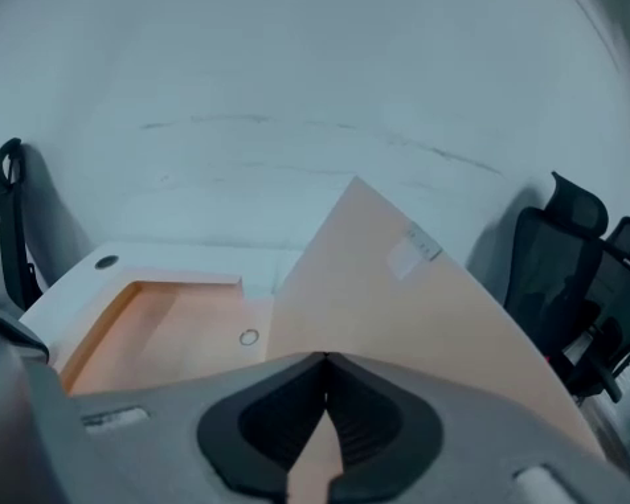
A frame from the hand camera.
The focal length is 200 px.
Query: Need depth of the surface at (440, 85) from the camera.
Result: approximately 13.5 inches
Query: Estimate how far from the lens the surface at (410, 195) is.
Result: approximately 19.0 inches
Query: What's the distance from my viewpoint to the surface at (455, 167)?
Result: approximately 17.6 inches
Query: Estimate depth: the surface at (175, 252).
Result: approximately 18.3 inches
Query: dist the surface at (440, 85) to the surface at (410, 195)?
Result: approximately 11.6 inches
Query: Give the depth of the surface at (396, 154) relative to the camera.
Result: approximately 17.0 inches
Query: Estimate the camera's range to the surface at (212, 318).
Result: approximately 12.1 inches
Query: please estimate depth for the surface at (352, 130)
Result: approximately 15.8 inches
